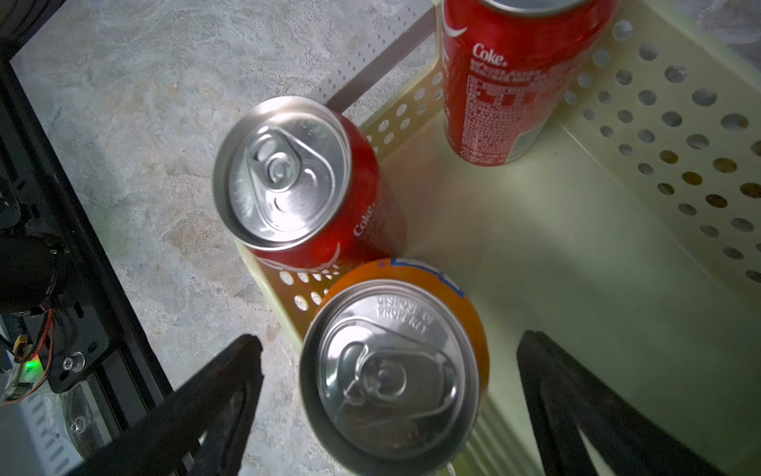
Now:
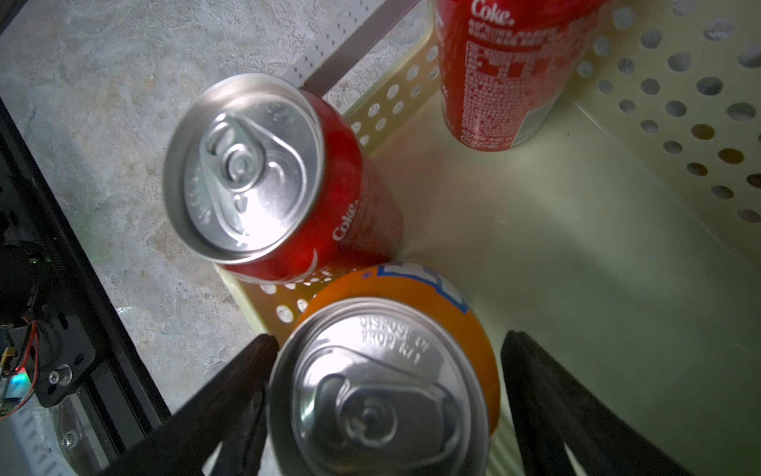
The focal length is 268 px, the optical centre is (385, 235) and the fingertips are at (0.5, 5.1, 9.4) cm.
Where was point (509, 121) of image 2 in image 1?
[503, 141]
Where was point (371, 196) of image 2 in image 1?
[384, 201]
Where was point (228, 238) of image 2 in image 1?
[266, 230]
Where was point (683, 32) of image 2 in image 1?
[649, 73]
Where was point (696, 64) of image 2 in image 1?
[660, 100]
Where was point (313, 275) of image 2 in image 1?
[332, 268]
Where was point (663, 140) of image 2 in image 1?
[637, 162]
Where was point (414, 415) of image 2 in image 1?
[420, 374]
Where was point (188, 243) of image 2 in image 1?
[231, 232]
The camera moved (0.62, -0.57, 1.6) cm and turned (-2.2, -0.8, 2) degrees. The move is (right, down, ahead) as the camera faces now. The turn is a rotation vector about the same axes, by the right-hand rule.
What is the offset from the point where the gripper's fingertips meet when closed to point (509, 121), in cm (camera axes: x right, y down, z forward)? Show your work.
Same point in image 1: (503, 141)
Lens distortion: small
Without the rotation = (503, 141) rotated by (2.2, 0.8, -2) degrees = (506, 124)
Parallax in x = 506 - 509 = -3 px, too small to triangulate
Depth by eye ≈ 13.7 cm
Right of the camera ≈ 6.4 cm
Down from the camera ≈ -5.4 cm
Offset = (right, down, depth) - fingertips = (6.4, -5.4, 13.7) - (0.5, 5.1, 9.4) = (5.9, -10.5, 4.3) cm
If I closed now, would that point be between the fingertips? no
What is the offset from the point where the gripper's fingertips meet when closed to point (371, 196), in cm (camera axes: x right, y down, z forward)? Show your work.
Same point in image 1: (384, 201)
Lens distortion: small
Without the rotation = (384, 201) rotated by (2.2, 0.8, -2) degrees = (386, 190)
Parallax in x = 386 - 371 = 15 px
Pixels from centre = 386 - 385 = 1 px
Depth = (focal length * move right - pixels from centre * move ahead) / parallax = (268 * 0.62 - 1 * 1.6) / 15 = (166.16 - 1.6) / 15 = 164.56 / 15 = 11.0 cm
Right of the camera ≈ -0.5 cm
Down from the camera ≈ -1.4 cm
Offset = (right, down, depth) - fingertips = (-0.5, -1.4, 11.0) - (0.5, 5.1, 9.4) = (-1.0, -6.5, 1.6) cm
If I closed now, would that point be between the fingertips? no
